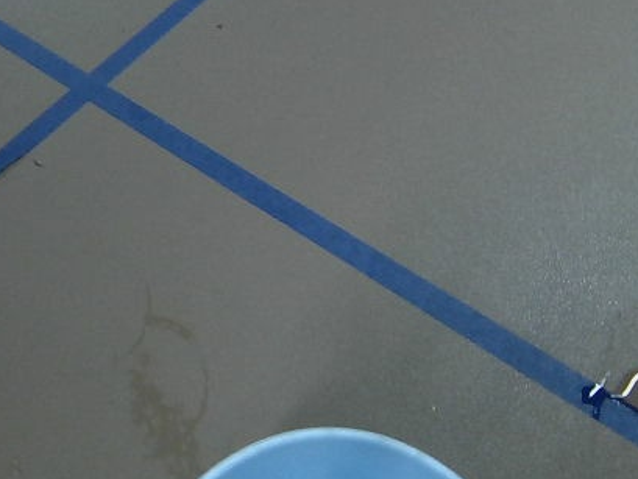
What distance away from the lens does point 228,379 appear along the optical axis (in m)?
0.218

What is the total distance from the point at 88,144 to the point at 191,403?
109mm

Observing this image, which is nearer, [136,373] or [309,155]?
[136,373]

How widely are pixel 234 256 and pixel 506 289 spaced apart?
89 millimetres

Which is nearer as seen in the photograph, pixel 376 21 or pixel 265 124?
pixel 265 124

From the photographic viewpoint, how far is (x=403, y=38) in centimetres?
29.5

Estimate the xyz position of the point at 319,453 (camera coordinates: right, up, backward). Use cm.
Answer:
(0.0, -4.1, -14.0)

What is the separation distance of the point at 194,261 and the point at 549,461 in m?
0.123

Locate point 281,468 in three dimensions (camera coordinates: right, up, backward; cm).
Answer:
(-0.7, -4.5, -14.1)

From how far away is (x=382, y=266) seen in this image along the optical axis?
240 millimetres

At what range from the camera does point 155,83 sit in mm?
279

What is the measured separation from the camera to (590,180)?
10.25 inches

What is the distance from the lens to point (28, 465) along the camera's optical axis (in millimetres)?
202

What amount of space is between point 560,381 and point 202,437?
4.25 inches

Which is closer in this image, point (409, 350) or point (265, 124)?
point (409, 350)

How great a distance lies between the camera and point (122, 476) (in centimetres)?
20.2

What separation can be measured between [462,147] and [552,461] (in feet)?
0.369

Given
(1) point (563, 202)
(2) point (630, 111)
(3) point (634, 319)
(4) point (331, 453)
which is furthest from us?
(2) point (630, 111)

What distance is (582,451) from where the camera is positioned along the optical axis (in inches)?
8.32

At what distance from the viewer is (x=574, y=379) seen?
8.75 inches

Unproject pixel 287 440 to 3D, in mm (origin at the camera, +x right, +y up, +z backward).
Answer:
(-6, -38, -136)

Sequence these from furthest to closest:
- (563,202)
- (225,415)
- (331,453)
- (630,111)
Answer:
(630,111) > (563,202) > (225,415) > (331,453)

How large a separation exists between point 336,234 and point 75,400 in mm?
99
